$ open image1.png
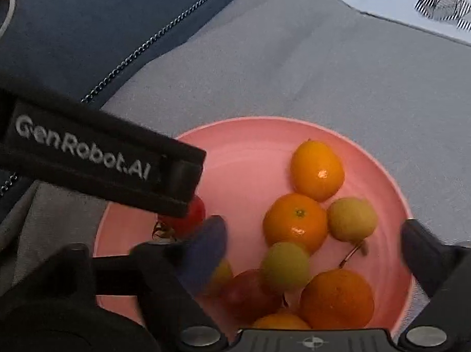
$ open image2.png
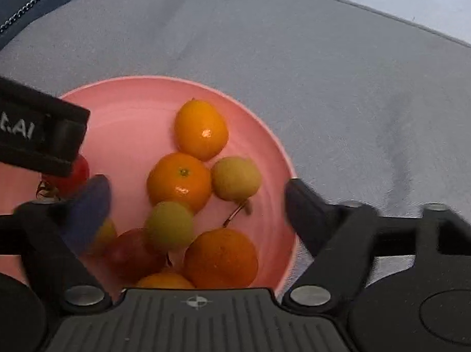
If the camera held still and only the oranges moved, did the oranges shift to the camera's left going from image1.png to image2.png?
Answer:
Yes.
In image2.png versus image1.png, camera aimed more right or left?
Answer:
Right.
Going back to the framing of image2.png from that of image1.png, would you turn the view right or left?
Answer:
Right.
